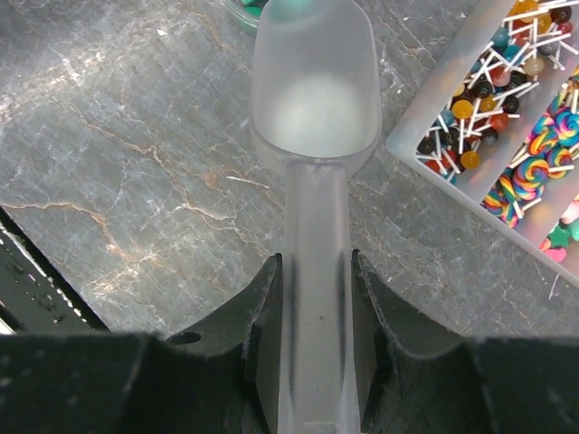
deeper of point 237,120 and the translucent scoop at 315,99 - Point 237,120.
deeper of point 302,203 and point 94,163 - Point 94,163.
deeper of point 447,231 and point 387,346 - Point 447,231.
